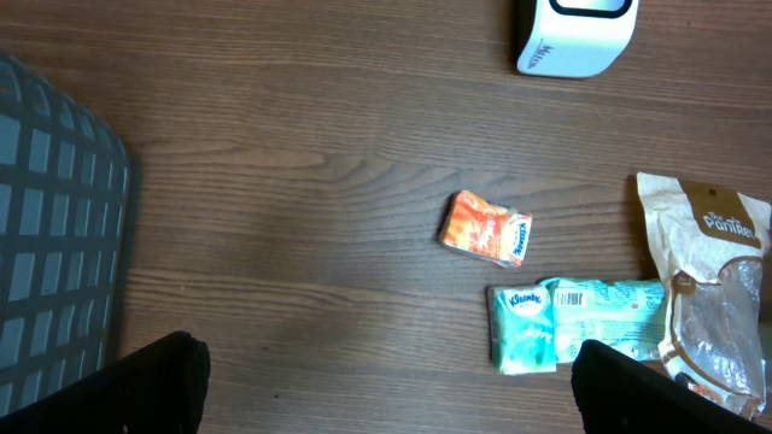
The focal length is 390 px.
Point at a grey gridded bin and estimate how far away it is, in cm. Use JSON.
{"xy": [63, 152], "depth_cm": 23.9}
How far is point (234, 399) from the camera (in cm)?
35.3
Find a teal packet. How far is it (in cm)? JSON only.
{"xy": [519, 305], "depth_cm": 34.6}
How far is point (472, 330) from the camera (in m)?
0.370
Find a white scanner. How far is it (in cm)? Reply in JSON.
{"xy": [574, 41], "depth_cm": 34.1}
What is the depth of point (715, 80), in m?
0.406
